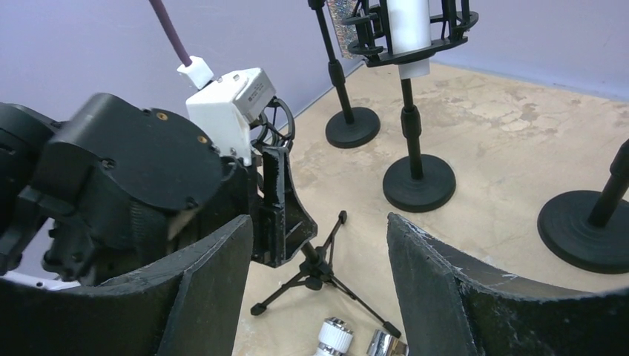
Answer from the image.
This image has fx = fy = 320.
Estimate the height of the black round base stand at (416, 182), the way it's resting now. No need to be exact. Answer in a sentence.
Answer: It's 142 mm tall.
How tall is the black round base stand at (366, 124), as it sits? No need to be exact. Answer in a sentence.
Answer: It stands 18 mm high.
